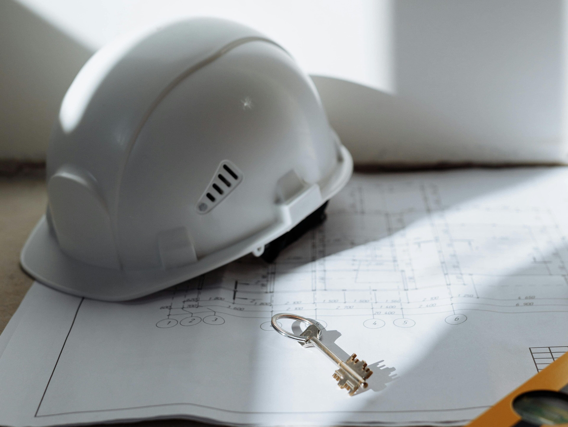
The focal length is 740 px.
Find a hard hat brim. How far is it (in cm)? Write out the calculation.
Pixel: (149, 280)
Edges: (36, 278), (347, 180)
Size in pixels = √((347 - 36)² + (278 - 180)²) = 326 px
Physical size ≈ 25.8 cm
Distance from the camera = focal length · physical size / size in pixels = 740 · 25.8 / 326 = 58.6 cm
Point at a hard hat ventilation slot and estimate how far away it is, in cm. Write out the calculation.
Pixel: (220, 186)
Edges: (199, 212), (235, 165)
Size in pixels = √((235 - 199)² + (212 - 165)²) = 59 px
Physical size ≈ 4.5 cm
Distance from the camera = focal length · physical size / size in pixels = 740 · 4.5 / 59 = 56.4 cm
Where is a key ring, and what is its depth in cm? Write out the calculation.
Pixel: (292, 318)
Edges: (271, 320), (321, 334)
Size in pixels = √((321 - 271)² + (334 - 320)²) = 52 px
Physical size ≈ 3.9 cm
Distance from the camera = focal length · physical size / size in pixels = 740 · 3.9 / 52 = 55.5 cm
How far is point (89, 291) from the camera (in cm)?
58.2
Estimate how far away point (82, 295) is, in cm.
58.4
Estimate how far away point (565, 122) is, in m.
0.740
